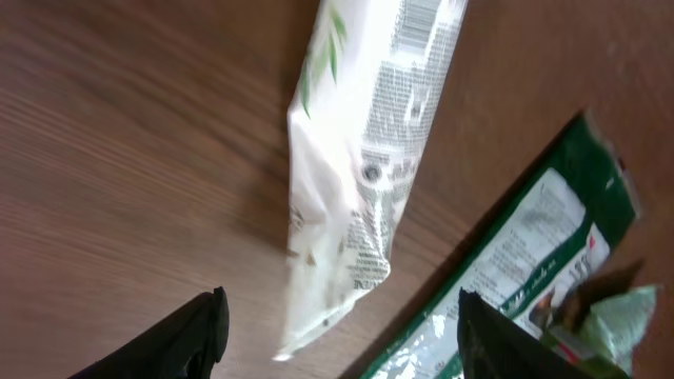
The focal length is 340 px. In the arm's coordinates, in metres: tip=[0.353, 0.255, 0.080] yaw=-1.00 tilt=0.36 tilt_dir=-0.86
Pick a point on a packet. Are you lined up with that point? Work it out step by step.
Packet: pixel (361, 112)
Spot straight below the gripper: (274, 197)
Offset right in the picture ≈ 0.031 m
Offset up in the picture ≈ 0.045 m
Picture right, in the arm's axes = (cos(yaw), sin(yaw)) = (cos(-1.00), sin(-1.00)) = (0.540, -0.841)
Picture up, in the arm's axes = (-sin(yaw), cos(yaw)) = (0.841, 0.540)
Move = offset right · picture right + offset up · picture up = 0.031 · (0.540, -0.841) + 0.045 · (0.841, 0.540) = (0.055, -0.002) m
New position = tip + move = (0.353, 0.255) + (0.055, -0.002) = (0.408, 0.253) m
Length of the move = √(0.055² + (-0.002)²) = 0.055 m
Lined up (within 0.02 m)? 0.055 ≥ 0.02, so no
